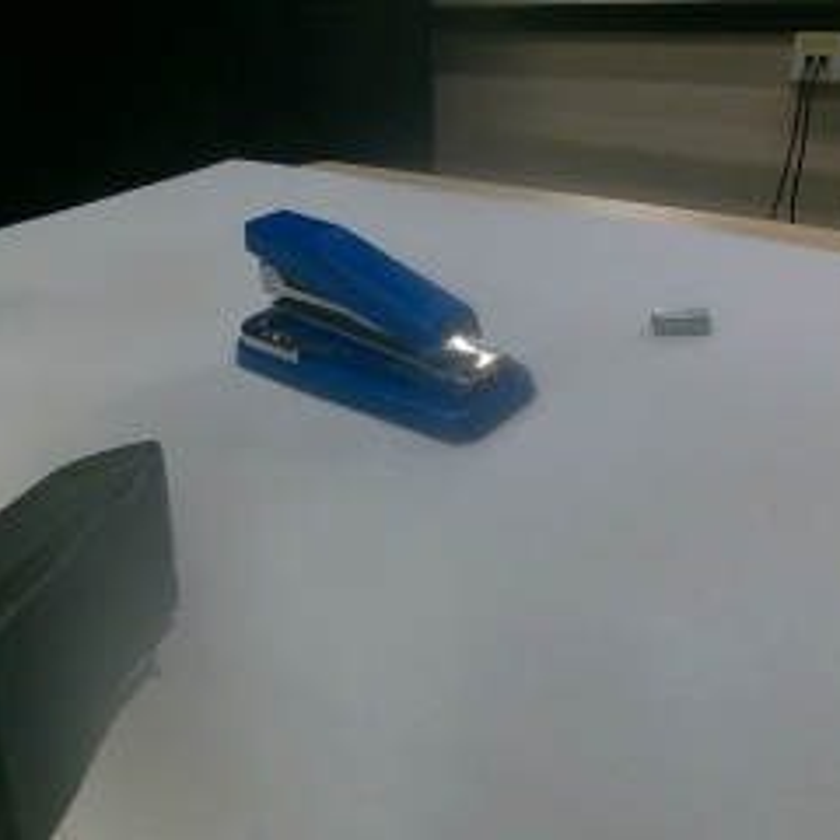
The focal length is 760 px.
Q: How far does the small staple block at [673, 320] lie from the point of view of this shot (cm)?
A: Somewhere near 33.3 centimeters.
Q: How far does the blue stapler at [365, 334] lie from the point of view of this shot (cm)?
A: Somewhere near 30.1 centimeters.
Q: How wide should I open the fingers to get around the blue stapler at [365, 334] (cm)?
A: About 5.8 centimeters.
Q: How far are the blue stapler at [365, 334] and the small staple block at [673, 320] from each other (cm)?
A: I'd say 13.5 centimeters.
